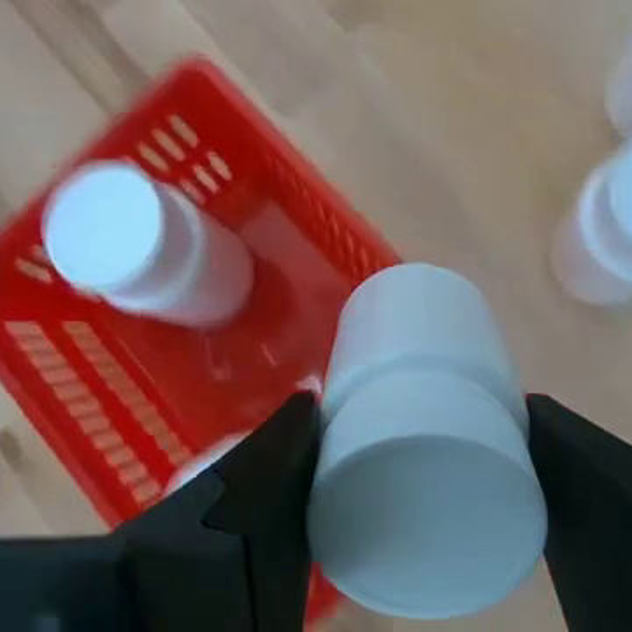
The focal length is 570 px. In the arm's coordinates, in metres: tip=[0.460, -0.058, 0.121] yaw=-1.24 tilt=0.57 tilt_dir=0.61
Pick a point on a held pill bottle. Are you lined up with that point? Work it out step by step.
Held pill bottle: pixel (422, 460)
Spot straight below the gripper: (422, 419)
Error right in the picture: about 0.003 m
Error up in the picture: about -0.006 m
Picture right, in the arm's axes = (cos(yaw), sin(yaw)) = (cos(-1.24), sin(-1.24)) = (0.325, -0.946)
Picture up, in the arm's axes = (-sin(yaw), cos(yaw)) = (0.946, 0.325)
Move = error right * picture right + error up * picture up = 0.003 * (0.325, -0.946) + (-0.006) * (0.946, 0.325) = (-0.005, -0.005) m
Goal = tip + move = (0.460, -0.058) + (-0.005, -0.005) = (0.455, -0.063) m
Distance to move = sqrt((-0.005)^2 + (-0.005)^2) = 0.007 m
Lined up (within 0.02 m)? 0.007 < 0.02, so yes
